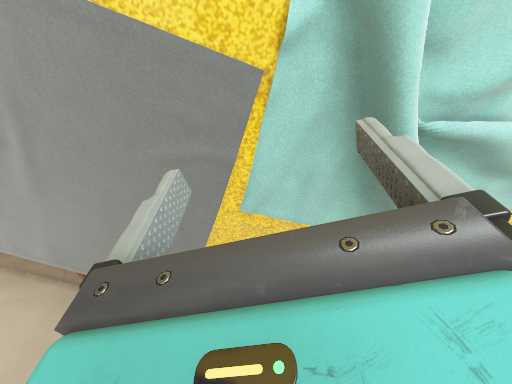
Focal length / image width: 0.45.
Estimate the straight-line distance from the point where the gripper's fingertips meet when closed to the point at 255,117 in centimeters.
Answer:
11.2

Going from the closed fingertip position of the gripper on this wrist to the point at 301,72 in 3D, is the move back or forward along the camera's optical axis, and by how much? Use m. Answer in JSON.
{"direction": "forward", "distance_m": 0.069}

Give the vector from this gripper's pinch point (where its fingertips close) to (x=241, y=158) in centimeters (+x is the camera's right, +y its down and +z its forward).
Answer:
(-2.3, -1.8, 12.5)

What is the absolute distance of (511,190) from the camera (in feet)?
0.967

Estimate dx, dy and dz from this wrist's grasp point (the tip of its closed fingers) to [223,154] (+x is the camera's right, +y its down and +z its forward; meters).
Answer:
(-0.043, -0.022, 0.120)

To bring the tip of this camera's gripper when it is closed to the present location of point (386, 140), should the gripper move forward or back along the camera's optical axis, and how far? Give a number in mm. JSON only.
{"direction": "back", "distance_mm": 42}

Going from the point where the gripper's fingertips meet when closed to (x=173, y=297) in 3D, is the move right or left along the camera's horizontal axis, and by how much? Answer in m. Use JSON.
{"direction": "left", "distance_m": 0.027}

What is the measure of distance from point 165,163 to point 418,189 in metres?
0.257

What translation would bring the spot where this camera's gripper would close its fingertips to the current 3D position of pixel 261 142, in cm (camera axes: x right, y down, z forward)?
(0.0, -3.4, 11.1)

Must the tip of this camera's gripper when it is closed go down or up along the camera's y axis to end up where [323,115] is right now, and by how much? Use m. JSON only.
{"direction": "up", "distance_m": 0.057}

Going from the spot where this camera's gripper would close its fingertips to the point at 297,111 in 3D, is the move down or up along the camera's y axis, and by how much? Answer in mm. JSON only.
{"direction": "up", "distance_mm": 60}

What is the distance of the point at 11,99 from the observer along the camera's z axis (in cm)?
23.7

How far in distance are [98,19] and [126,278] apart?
230mm

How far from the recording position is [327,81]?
223 mm

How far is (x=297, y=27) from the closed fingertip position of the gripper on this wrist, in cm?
12.5

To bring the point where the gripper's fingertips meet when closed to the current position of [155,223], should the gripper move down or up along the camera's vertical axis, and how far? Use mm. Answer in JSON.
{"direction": "down", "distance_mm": 36}

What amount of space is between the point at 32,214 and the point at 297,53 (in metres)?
0.399

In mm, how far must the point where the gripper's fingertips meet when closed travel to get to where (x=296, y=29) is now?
124

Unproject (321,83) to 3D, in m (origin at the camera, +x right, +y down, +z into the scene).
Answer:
(0.061, -0.101, 0.223)

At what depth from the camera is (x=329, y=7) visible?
191 millimetres
